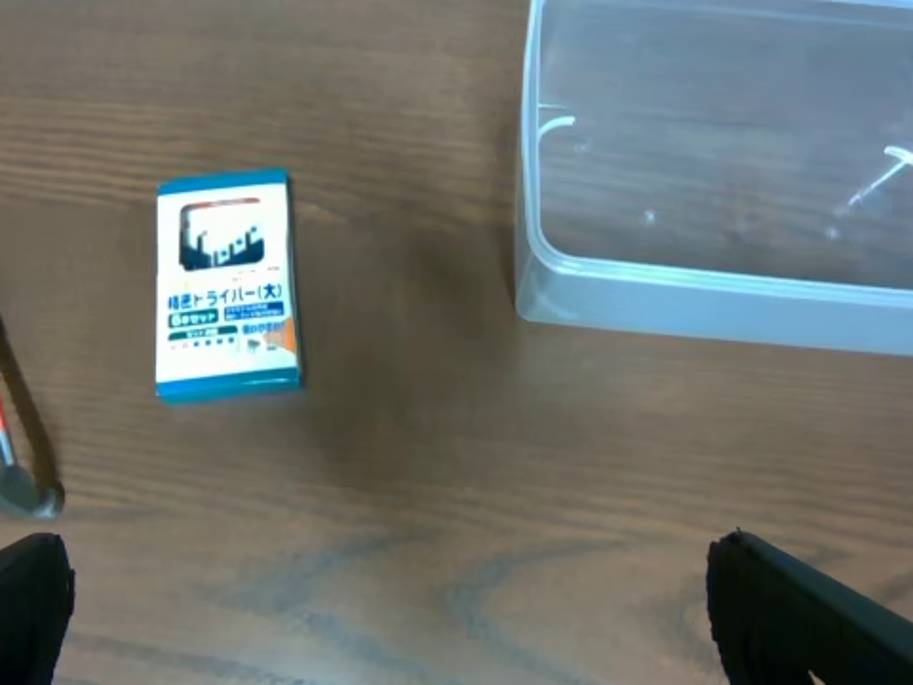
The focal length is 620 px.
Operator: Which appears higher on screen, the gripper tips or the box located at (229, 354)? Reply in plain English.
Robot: In the image, the box located at (229, 354) appears higher than the gripper tips.
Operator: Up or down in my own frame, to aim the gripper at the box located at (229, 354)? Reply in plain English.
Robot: To aim directly at the box located at (229, 354), the end effector must shift, in its own frame, down.
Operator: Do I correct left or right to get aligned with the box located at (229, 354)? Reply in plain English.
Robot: To reach the box located at (229, 354), the hand has to go left.
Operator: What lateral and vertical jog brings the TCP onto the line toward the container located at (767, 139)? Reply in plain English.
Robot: The lateral and vertical move bringing the gripper in line with the container is 9.6in right and 0.5in up.
